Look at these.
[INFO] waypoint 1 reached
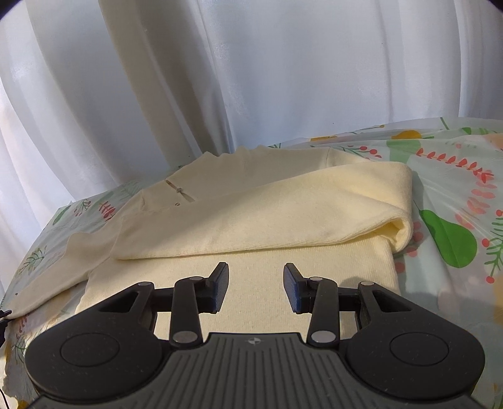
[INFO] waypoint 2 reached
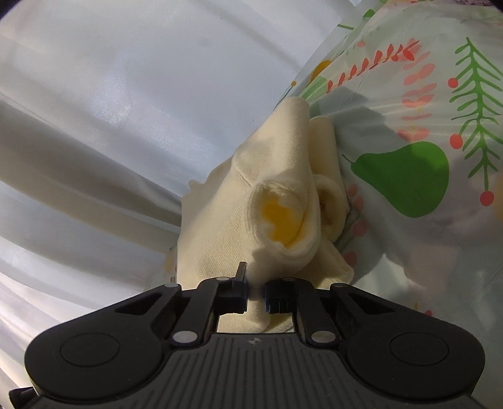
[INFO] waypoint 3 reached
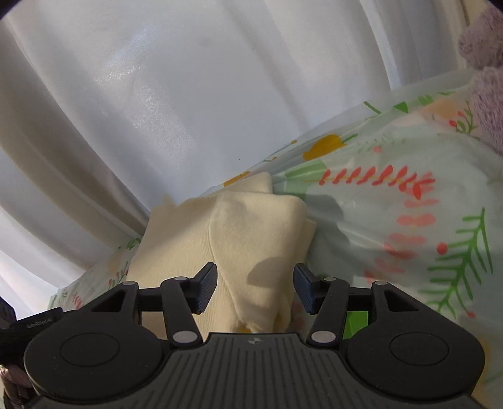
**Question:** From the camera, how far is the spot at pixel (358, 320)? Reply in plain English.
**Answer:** 14.2 cm.

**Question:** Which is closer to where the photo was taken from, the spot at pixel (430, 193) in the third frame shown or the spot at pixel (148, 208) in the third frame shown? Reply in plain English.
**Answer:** The nearer one is the spot at pixel (430, 193) in the third frame shown.

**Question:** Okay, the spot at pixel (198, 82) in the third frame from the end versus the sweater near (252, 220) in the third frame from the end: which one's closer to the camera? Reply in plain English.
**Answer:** It's the sweater near (252, 220) in the third frame from the end.

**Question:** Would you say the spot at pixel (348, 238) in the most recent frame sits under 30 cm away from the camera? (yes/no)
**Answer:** Yes.

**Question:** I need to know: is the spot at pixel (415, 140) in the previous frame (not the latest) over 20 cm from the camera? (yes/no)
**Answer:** No.

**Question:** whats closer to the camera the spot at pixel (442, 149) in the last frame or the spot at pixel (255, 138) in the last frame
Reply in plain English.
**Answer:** The spot at pixel (442, 149) in the last frame.

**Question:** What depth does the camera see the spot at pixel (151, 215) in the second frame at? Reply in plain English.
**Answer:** Around 46.2 cm.

